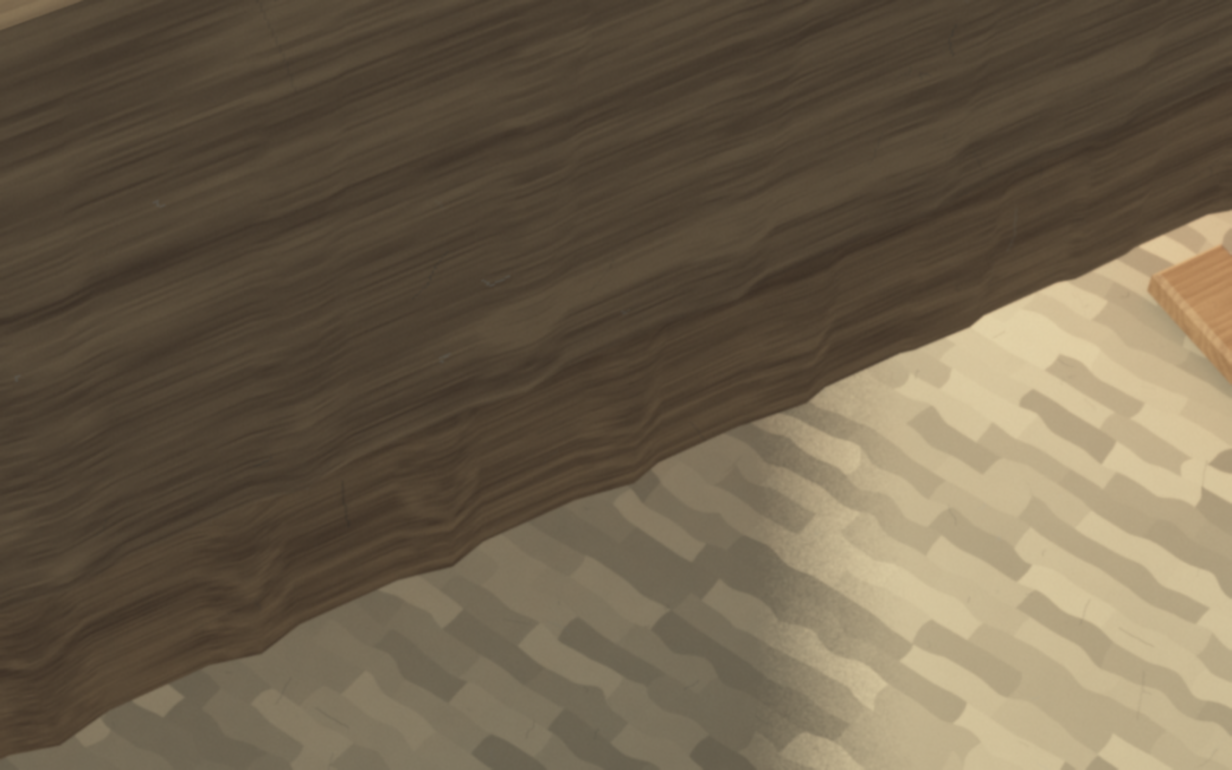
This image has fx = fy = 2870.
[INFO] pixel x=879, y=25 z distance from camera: 61 centimetres
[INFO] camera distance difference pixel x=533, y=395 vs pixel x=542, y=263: 10 centimetres
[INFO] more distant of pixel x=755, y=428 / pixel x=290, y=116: pixel x=755, y=428
